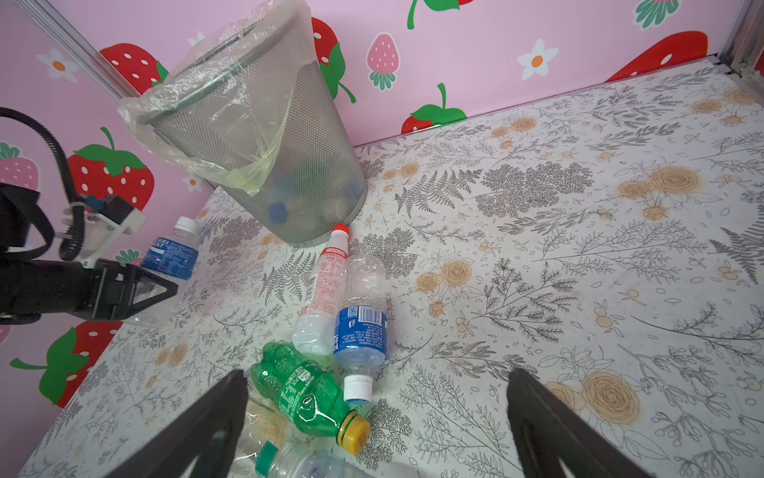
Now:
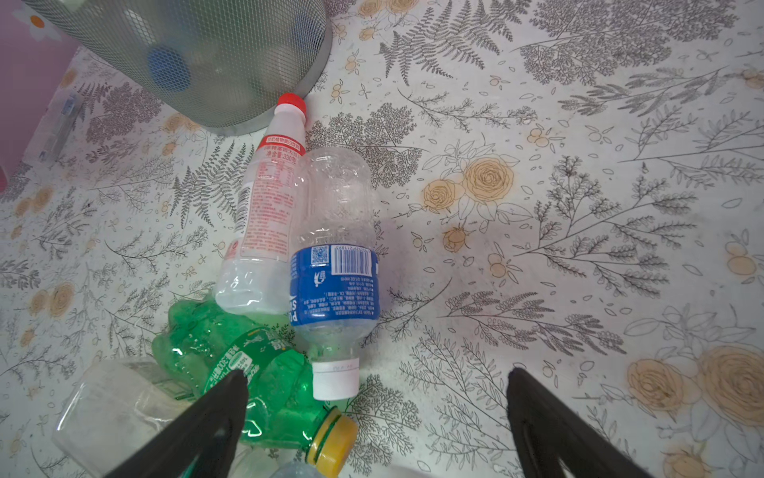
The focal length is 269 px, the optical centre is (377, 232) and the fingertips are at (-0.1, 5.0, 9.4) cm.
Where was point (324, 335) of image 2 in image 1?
[353, 358]
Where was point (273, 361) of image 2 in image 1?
[321, 376]
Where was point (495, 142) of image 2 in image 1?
[460, 250]
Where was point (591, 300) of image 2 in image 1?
[518, 345]
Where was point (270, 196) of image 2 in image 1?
[326, 281]
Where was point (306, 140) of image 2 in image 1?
[348, 249]
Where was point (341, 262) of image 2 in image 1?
[363, 315]
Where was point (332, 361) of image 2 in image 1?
[356, 374]
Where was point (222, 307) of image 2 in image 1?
[294, 344]
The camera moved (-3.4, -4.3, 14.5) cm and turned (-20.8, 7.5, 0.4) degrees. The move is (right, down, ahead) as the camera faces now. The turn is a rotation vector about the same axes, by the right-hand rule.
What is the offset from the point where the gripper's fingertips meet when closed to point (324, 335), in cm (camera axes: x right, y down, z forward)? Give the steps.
Match in image 1: (353, 358)
Lens distortion: small, but non-square pixels can throw off triangulation
Depth by eye ≈ 16.9 cm
Right of the camera ≈ -3.3 cm
Down from the camera ≈ 6.0 cm
From the fingertips = (right, down, depth) - fingertips = (-3.3, 6.0, 16.9) - (-0.1, 5.0, 9.4) = (-3.2, 1.0, 7.5) cm
Between the fingers? no
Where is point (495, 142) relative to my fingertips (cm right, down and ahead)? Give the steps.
Match in image 1: (460, 250)
Lens distortion: small
Corrected for the turn = (460, 250) rotated by (20.8, -7.5, -0.4) degrees = (425, 150)
Shift in x = 425 - 495 = -70 px
Pixels from centre = 425 - 377 = 48 px
Depth = (focal length × move right - pixels from centre × move ahead) / shift = (269 × (-3.4) - 48 × 14.5) / (-70) = (-914.6 - 696) / (-70) = -1610.6 / (-70) = 23.0 cm
Right of the camera ≈ 10.1 cm
Down from the camera ≈ -7.2 cm
From the fingertips = (right, down, depth) - fingertips = (10.1, -7.2, 23.0) - (-0.1, 5.0, 9.4) = (10.2, -12.2, 13.6) cm
Between the fingers? no
